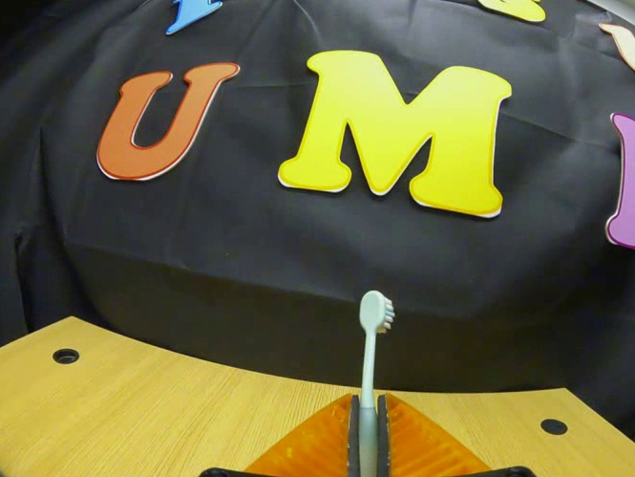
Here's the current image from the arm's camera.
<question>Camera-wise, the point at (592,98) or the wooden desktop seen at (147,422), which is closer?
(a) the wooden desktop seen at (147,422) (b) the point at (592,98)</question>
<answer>a</answer>
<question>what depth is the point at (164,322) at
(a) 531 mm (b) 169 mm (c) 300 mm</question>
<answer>a</answer>
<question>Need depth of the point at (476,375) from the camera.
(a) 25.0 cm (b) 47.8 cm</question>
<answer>b</answer>
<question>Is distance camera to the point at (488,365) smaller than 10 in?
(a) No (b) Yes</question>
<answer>a</answer>
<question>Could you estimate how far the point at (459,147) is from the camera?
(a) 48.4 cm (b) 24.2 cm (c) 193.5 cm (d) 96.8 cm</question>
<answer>a</answer>
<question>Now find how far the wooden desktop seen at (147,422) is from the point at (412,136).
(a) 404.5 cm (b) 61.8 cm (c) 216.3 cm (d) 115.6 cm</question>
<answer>b</answer>
